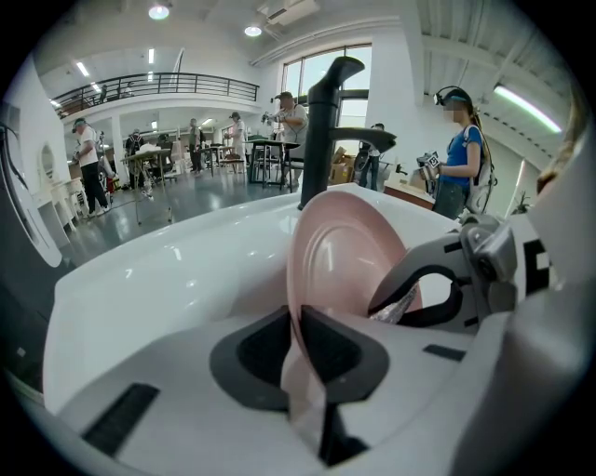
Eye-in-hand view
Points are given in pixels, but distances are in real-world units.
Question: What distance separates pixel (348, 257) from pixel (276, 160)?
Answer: approx. 2.822 m

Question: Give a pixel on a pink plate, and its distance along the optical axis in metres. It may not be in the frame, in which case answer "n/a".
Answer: (346, 257), 0.154 m

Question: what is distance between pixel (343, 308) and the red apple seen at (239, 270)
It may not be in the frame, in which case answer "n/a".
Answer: n/a

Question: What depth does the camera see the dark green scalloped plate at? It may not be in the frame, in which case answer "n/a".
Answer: n/a

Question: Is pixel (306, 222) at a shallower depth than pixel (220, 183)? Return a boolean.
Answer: true

